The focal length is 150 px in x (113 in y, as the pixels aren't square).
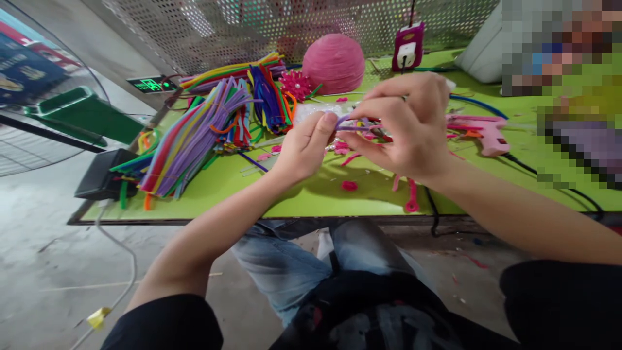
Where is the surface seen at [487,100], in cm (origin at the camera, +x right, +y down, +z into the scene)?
(37.5, -21.5, 32.9)

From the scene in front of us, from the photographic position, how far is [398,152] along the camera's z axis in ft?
0.468

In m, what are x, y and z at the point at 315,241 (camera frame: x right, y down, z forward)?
(0.006, 0.532, 0.938)

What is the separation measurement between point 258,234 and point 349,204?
1.036ft

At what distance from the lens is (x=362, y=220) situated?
46.8cm

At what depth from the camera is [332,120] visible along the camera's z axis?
0.164 metres

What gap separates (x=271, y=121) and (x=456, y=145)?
35.2 centimetres

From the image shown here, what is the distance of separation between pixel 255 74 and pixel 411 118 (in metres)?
0.475

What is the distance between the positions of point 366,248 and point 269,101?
0.551m

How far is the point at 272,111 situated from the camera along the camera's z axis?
12.59 inches

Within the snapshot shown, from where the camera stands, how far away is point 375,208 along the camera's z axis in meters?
0.229

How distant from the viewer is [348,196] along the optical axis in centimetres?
24.4

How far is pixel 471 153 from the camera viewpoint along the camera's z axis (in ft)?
0.870

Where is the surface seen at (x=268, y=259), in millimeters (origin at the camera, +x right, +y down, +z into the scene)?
(-118, 288, 397)

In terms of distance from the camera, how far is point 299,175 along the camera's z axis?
7.22 inches

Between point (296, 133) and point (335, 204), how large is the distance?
0.496 feet

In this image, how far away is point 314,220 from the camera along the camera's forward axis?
443 mm
